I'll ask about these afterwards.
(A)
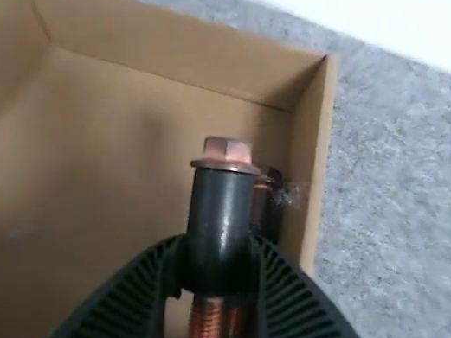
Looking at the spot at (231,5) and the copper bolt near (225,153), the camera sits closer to the copper bolt near (225,153).
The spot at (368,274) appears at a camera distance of 7.3 in.
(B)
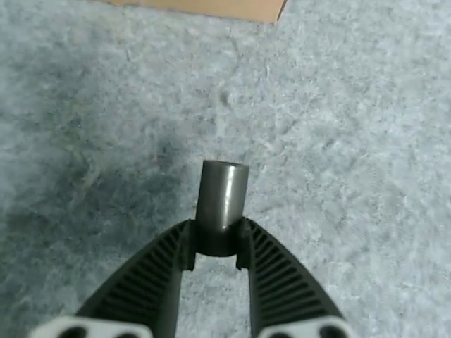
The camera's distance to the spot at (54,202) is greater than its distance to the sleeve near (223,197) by 2.1 in.
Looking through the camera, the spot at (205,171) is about 4.7 in away.
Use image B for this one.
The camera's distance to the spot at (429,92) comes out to 9.1 in.
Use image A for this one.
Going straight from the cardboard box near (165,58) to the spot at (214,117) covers 1.5 in.
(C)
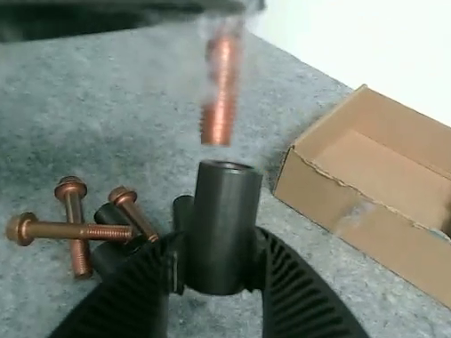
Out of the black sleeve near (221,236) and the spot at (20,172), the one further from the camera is the spot at (20,172).
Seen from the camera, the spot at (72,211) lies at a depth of 10.2 in.
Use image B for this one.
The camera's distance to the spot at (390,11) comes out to 9.9 in.
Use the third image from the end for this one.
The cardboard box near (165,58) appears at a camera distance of 7.8 in.
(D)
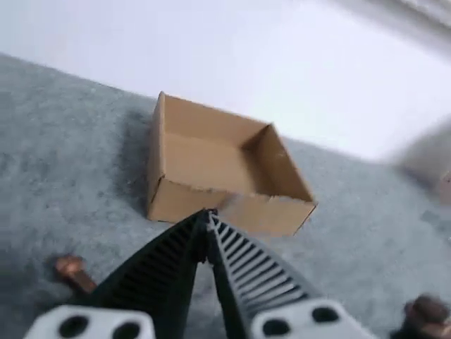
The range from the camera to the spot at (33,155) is 11.1 in.
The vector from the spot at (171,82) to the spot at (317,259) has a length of 11.6 in.
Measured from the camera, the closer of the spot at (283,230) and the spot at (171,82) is the spot at (283,230).
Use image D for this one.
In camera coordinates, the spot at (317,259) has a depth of 12.4 in.
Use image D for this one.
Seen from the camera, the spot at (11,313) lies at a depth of 7.1 in.
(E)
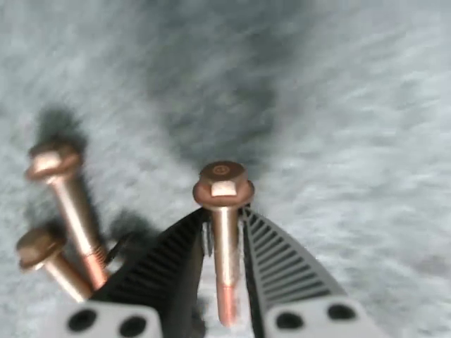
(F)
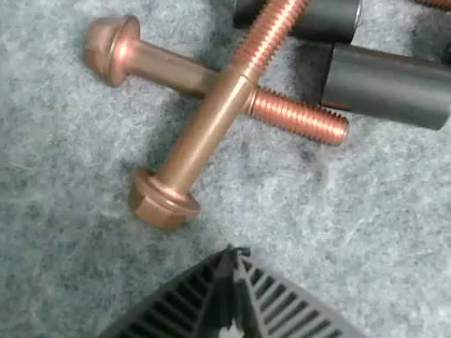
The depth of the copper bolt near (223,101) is 5.1 in.
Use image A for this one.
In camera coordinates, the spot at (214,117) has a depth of 8.2 in.
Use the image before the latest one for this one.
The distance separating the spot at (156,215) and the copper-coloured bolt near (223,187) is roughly 2.0 in.
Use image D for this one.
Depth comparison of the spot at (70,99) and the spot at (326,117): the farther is the spot at (326,117).
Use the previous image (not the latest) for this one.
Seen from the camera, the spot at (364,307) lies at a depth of 6.4 in.
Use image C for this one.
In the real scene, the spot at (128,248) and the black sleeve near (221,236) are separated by 6.0 in, point to point.
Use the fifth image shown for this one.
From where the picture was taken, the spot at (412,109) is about 4.9 in away.
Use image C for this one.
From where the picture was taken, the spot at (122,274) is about 3.9 in away.
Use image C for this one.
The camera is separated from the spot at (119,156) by 12.5 in.
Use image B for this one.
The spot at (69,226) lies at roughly 6.5 in from the camera.
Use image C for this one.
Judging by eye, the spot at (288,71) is 19.2 in from the camera.
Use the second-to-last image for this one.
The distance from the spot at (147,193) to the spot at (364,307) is 4.9 in.
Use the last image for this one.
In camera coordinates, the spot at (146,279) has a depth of 5.3 in.
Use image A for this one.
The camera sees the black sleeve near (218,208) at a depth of 4.4 in.
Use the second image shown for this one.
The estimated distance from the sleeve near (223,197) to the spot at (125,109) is 4.2 in.
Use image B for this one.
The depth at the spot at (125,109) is 7.5 in.
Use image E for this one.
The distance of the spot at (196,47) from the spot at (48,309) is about 5.7 in.
